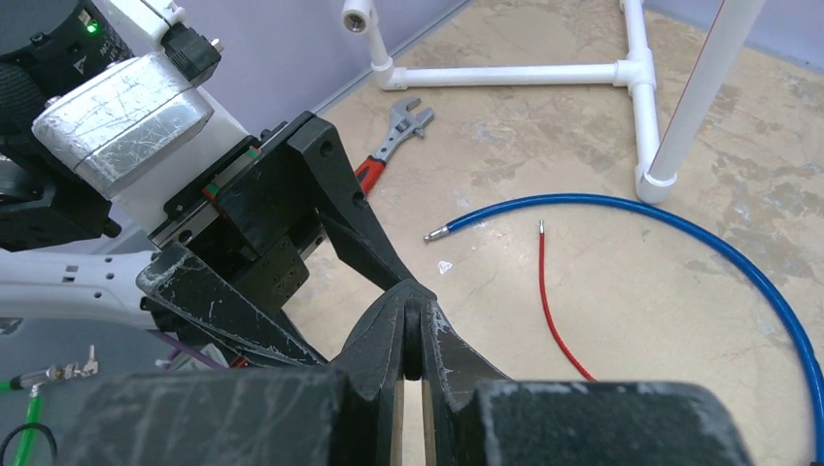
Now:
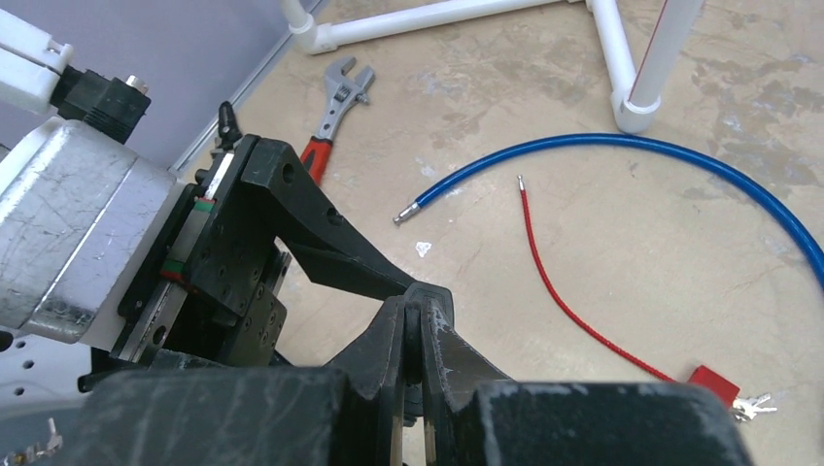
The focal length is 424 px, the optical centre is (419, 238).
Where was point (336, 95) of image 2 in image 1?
[397, 126]
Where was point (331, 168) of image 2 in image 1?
[380, 185]
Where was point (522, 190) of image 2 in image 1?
[541, 234]
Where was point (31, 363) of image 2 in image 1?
[112, 276]
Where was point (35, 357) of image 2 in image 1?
[116, 272]
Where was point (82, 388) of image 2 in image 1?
[141, 308]
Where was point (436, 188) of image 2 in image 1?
[467, 218]
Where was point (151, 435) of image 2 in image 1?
on the gripper
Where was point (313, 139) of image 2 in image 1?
[370, 158]
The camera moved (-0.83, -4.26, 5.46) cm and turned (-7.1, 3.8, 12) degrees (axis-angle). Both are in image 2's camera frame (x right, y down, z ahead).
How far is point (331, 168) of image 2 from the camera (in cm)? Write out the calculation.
Match in image 1: (380, 185)
Lens distortion: small
Without the rotation = (380, 185) rotated by (7.1, -3.8, -12) degrees = (334, 143)
Parallax in y = 143 - 168 = -25 px
Pixels from centre = 143 - 238 = -95 px
Depth = (focal length * move down - pixels from centre * move ahead) / parallax = (424 * (-4.26) - (-95) * 5.46) / (-25) = (-1806.24 - (-518.7)) / (-25) = -1287.54 / (-25) = 51.5 cm
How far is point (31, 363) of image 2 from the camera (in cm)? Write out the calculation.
Match in image 1: (112, 276)
Lens distortion: small
Without the rotation = (112, 276) rotated by (7.1, -3.8, -12) degrees = (82, 293)
Parallax in y = 293 - 363 = -70 px
Pixels from centre = 293 - 238 = 55 px
Depth = (focal length * move down - pixels from centre * move ahead) / parallax = (424 * (-4.26) - 55 * 5.46) / (-70) = (-1806.24 - 300.3) / (-70) = -2106.54 / (-70) = 30.1 cm
